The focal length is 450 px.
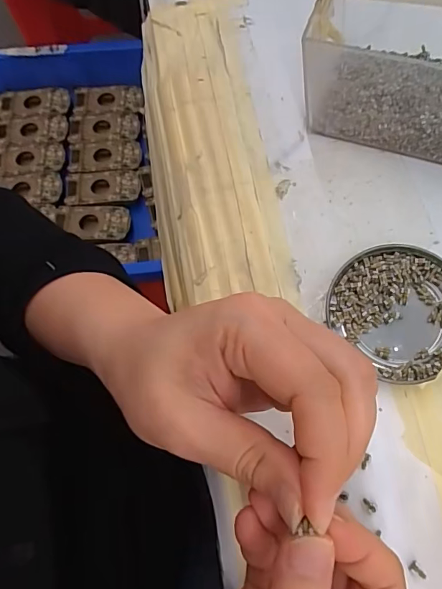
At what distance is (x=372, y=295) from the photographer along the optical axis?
0.243m

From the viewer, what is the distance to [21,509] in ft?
0.680

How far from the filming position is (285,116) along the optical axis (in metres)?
0.309

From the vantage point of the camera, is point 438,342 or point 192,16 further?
point 192,16

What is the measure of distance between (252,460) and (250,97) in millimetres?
259

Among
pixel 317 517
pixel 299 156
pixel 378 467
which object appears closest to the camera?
pixel 317 517

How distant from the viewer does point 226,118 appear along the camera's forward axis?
1.017 feet

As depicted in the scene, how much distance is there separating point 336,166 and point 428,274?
9.5cm

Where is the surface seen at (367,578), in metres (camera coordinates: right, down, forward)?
(0.052, 0.099, 0.147)

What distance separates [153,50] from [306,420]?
12.60 inches

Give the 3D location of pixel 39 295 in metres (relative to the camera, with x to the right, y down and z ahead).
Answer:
(-0.089, 0.001, 0.253)

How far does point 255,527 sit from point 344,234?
0.568 ft

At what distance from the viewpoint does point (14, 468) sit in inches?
8.24

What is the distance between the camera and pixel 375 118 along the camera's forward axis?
0.897ft

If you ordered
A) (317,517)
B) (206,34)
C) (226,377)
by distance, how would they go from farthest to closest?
(206,34) → (226,377) → (317,517)

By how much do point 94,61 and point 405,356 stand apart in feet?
2.204

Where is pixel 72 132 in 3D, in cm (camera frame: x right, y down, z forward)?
(-20.1, -23.3, 70.4)

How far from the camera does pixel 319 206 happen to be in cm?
27.8

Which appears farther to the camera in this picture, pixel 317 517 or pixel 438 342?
pixel 438 342

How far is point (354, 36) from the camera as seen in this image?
1.027ft

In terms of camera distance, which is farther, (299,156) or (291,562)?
(299,156)

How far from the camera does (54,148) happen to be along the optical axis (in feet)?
2.294

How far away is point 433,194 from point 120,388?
21.5 centimetres
